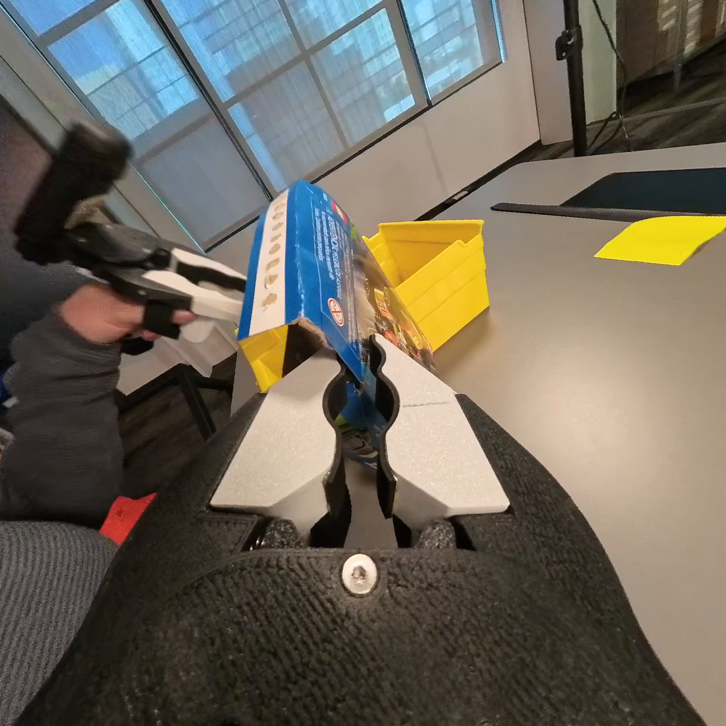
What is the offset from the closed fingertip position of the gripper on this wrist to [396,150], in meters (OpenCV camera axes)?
(0.280, -1.782, 2.423)

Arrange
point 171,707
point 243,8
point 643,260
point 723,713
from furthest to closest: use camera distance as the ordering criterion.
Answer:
1. point 243,8
2. point 643,260
3. point 723,713
4. point 171,707

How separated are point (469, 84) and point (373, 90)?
80.8 centimetres

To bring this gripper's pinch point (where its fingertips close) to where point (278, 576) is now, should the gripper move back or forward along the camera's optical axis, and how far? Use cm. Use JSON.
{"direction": "back", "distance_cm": 10.3}

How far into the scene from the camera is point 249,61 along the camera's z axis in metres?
2.157

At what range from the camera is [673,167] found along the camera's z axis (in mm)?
395

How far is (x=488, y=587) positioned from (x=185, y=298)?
0.282m

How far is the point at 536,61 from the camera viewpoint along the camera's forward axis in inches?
98.67

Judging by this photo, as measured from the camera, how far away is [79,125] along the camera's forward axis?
0.200 m

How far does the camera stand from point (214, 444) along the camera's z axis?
0.258 ft

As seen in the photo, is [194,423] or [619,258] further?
[194,423]

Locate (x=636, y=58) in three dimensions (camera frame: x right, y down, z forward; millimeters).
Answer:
(2206, -2456, 2456)

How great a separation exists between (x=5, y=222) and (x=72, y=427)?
120.8 centimetres

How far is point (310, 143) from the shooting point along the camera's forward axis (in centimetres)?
246.0

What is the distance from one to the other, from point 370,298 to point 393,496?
4.15 inches

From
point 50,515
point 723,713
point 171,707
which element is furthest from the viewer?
point 50,515

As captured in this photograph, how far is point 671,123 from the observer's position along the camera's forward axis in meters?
2.010

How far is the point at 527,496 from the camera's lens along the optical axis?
0.066 m

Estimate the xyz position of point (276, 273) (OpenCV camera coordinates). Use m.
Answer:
(-0.032, -0.033, 0.114)

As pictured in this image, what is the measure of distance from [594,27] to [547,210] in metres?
3.284

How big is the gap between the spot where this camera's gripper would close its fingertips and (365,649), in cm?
12.3

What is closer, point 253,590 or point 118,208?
point 253,590

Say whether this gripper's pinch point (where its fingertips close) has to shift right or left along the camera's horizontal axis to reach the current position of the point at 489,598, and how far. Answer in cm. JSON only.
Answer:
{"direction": "right", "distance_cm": 2.0}

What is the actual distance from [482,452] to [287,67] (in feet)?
10.251

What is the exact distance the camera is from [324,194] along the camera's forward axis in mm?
183

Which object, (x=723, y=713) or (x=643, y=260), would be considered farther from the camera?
(x=643, y=260)

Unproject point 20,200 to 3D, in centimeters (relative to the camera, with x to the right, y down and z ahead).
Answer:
(-110.3, -52.1, 98.0)
